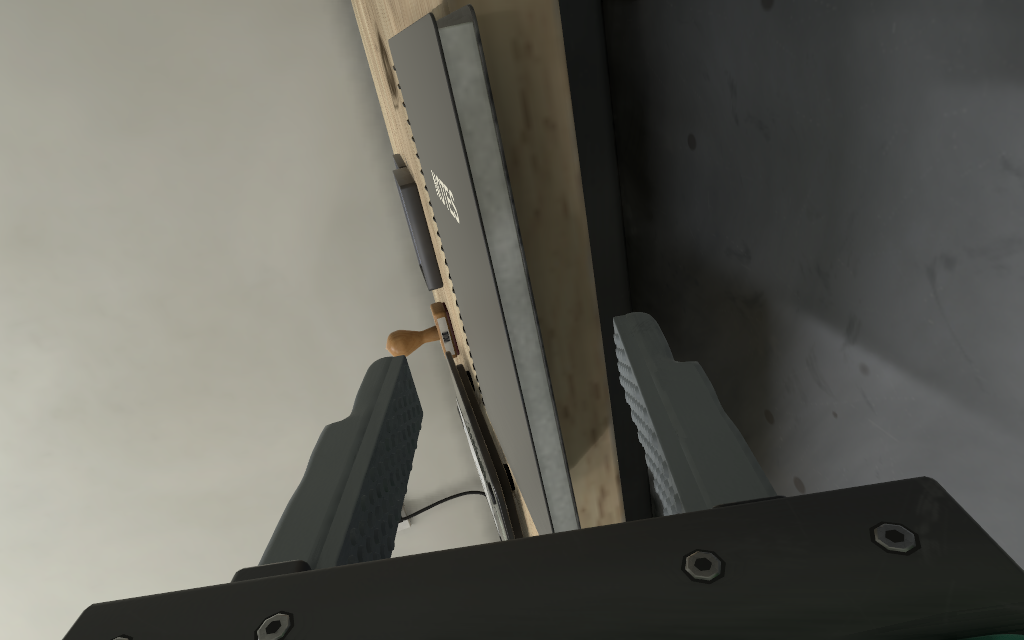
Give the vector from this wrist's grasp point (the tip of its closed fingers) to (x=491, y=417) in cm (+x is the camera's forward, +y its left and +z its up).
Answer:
(17.4, 1.2, -4.2)

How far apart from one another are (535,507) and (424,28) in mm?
181

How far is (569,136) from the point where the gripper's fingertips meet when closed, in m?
0.095

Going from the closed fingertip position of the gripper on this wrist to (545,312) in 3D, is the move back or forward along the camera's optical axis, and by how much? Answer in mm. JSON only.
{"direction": "forward", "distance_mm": 80}

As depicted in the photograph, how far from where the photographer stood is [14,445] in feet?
2.900

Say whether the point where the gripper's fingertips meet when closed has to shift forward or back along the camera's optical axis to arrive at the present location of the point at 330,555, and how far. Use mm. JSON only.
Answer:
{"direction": "back", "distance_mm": 65}

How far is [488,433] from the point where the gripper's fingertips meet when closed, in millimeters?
357

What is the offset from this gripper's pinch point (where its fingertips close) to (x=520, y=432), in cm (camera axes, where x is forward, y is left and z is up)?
(5.7, -0.2, -2.9)

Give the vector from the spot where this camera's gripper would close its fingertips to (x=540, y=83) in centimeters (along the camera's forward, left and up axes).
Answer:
(4.0, -0.9, 9.3)

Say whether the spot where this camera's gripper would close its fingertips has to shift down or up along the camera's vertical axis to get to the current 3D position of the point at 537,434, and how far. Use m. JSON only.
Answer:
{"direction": "down", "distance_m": 0.025}

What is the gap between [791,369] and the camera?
33.4 centimetres

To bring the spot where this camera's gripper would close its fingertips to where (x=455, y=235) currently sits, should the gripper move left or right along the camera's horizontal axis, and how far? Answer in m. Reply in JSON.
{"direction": "left", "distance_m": 0.023}

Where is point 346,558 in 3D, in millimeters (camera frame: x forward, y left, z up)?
(101, 28, -40)

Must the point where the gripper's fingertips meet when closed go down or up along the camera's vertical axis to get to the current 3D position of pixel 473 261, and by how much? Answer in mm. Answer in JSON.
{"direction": "up", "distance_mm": 33}

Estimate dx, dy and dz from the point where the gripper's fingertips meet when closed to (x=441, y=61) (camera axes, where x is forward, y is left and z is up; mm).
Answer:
(-14, 18, 77)

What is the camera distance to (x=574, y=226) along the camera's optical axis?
9.09 inches

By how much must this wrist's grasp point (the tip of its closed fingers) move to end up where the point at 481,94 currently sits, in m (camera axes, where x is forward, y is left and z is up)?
(-0.009, 0.009, 0.071)

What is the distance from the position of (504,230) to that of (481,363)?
5.36 inches

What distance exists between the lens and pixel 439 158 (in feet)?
0.706

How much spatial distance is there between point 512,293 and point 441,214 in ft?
0.348
